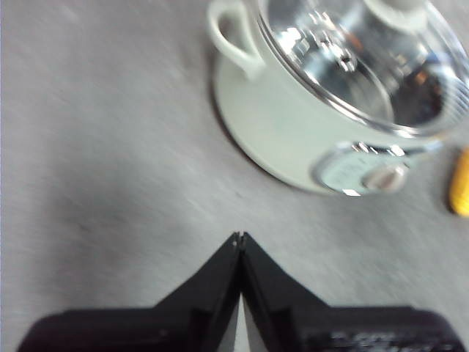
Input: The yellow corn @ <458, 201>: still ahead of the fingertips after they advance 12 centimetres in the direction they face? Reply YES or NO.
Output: YES
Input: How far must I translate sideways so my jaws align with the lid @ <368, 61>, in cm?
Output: Right: 17 centimetres
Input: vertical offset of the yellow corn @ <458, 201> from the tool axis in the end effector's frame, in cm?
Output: Down: 11 centimetres
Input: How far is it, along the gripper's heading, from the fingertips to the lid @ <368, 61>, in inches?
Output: 13 inches
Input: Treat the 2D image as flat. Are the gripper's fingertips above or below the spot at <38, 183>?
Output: Below
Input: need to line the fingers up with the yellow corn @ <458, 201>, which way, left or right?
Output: Right
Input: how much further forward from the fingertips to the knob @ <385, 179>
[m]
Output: 0.17 metres
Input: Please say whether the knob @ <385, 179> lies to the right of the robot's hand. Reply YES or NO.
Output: YES
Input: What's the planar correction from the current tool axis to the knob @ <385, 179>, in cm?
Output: Right: 13 centimetres; down: 4 centimetres
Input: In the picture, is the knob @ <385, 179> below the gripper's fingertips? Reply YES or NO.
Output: NO
